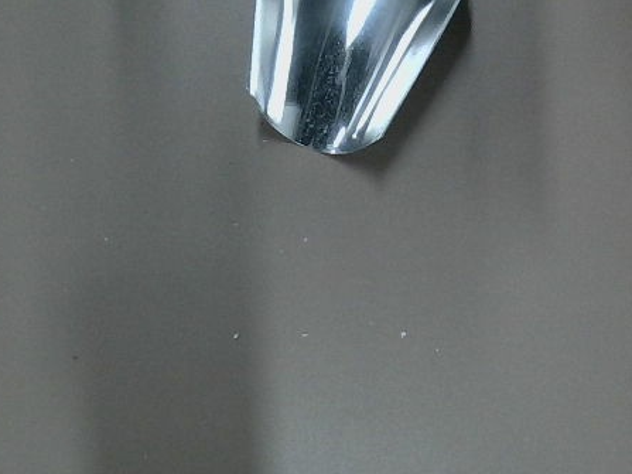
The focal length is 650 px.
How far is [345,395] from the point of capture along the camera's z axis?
32.9 centimetres

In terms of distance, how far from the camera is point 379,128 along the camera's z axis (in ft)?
1.040

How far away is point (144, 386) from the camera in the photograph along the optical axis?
1.099ft

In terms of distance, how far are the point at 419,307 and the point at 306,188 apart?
83 millimetres

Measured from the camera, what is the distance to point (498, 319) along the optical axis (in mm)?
326

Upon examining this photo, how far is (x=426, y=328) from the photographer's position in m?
0.328

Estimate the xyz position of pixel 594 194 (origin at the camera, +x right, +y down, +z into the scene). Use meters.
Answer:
(0.140, -0.021, 0.324)

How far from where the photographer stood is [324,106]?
32.0 cm

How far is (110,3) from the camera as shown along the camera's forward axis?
13.42 inches

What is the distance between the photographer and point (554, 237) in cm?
32.5

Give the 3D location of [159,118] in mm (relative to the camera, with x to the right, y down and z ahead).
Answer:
(-79, -60, 338)

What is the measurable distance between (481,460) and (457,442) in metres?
0.015

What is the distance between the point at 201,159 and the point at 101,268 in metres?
0.076

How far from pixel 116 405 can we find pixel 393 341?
14.5cm

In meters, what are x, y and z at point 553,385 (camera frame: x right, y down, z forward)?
(0.120, 0.075, 0.323)

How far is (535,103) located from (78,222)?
0.238m

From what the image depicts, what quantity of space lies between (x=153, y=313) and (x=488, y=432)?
0.181 meters

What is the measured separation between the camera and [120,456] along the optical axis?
1.098ft
